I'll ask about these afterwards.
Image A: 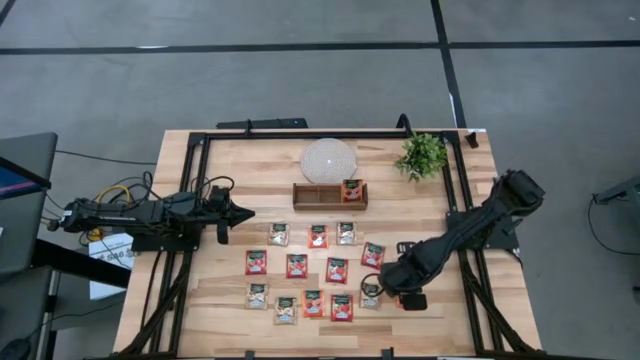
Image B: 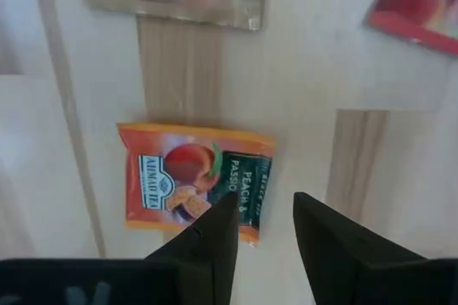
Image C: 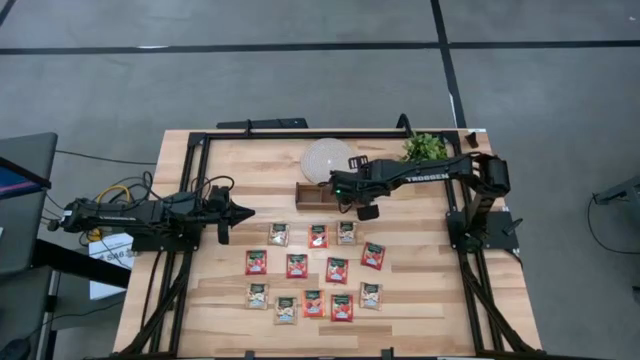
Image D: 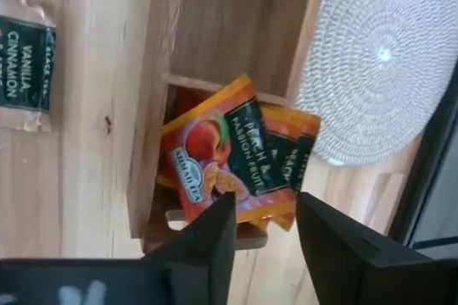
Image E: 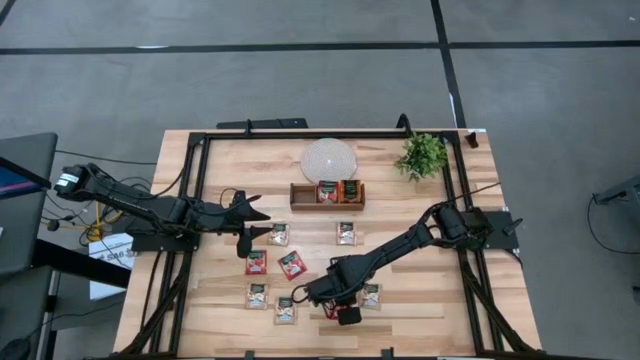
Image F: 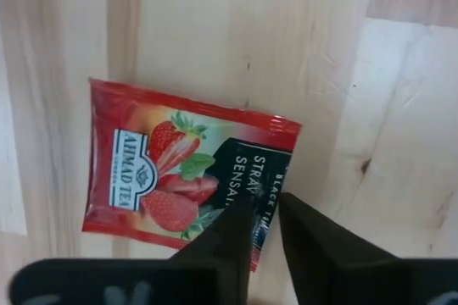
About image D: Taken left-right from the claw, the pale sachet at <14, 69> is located 12.3 cm left.
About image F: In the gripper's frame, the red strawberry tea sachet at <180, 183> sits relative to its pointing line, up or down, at 1.6 cm up.
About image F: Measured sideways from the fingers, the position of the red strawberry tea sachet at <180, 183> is 3.0 cm left.
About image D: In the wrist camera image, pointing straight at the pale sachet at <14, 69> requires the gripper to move up.
